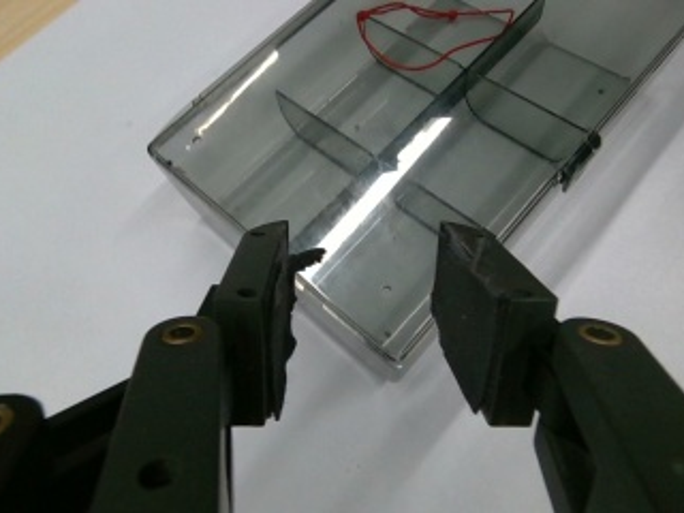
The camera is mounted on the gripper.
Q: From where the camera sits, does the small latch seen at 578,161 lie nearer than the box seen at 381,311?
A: yes
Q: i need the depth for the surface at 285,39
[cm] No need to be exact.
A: 20cm
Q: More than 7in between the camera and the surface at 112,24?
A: yes
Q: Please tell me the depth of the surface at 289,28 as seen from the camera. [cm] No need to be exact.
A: 20cm
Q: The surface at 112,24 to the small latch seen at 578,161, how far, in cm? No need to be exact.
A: 27cm
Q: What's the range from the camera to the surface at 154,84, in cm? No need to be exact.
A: 25cm
